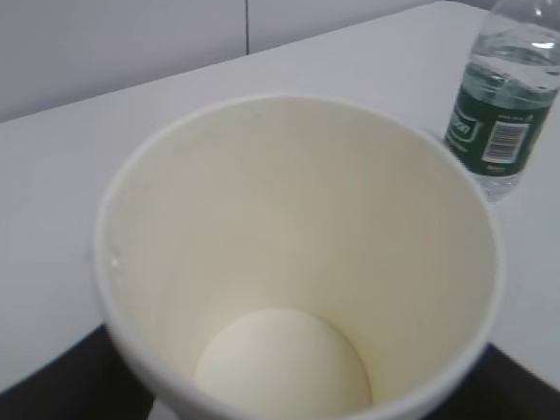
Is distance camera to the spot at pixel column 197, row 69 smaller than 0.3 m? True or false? False.
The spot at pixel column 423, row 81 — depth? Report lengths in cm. It's roughly 46.9 cm from the lens.
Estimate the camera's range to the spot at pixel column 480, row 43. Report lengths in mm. Looks like 259 mm.
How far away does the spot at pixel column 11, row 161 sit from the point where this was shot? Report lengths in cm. 34.4 cm or so.
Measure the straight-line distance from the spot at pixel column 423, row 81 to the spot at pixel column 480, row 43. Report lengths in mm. I'd say 216 mm.
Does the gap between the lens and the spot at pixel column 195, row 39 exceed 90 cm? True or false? False.
